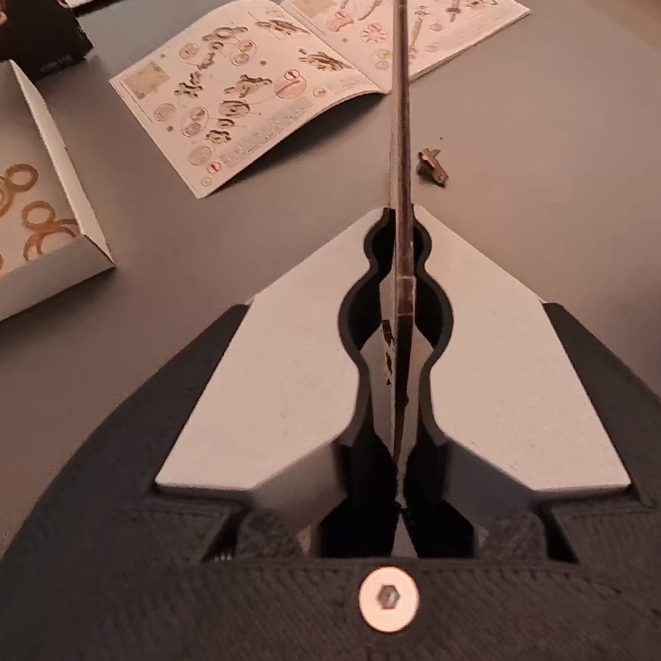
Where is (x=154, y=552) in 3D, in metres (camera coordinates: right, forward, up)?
(-0.019, 0.066, -0.025)

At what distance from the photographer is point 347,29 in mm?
357

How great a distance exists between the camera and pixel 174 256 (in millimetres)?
298

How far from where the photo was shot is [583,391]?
0.245 ft

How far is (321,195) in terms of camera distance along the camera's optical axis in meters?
0.304

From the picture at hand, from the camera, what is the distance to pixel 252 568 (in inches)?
2.33

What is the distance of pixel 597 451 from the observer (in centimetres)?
6.7

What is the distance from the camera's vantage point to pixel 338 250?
0.366ft

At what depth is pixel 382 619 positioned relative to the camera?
0.188 feet

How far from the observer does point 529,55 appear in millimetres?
331

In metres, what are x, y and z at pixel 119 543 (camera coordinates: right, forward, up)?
(-0.024, 0.068, -0.024)
